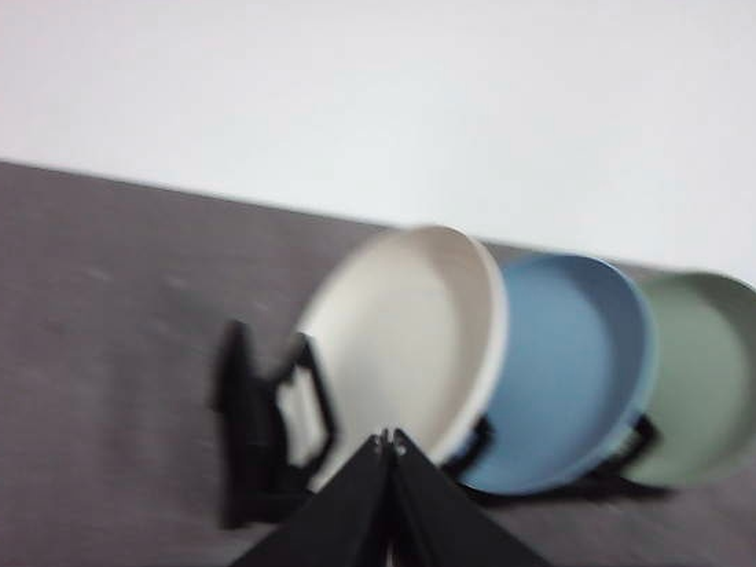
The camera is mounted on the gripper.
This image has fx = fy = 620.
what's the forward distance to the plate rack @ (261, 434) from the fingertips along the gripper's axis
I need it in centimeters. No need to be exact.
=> About 21 centimeters
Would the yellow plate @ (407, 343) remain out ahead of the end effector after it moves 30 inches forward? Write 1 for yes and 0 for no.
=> 0
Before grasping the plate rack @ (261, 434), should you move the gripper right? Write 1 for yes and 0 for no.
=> 0
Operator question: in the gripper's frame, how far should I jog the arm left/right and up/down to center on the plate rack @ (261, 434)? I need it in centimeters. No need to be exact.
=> Left by 8 centimeters, then down by 12 centimeters
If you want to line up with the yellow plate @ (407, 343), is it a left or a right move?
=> Right
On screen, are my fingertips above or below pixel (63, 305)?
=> Below
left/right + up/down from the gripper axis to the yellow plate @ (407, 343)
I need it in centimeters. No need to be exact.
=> Right by 1 centimeter; down by 10 centimeters
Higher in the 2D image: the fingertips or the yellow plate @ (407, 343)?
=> The yellow plate @ (407, 343)
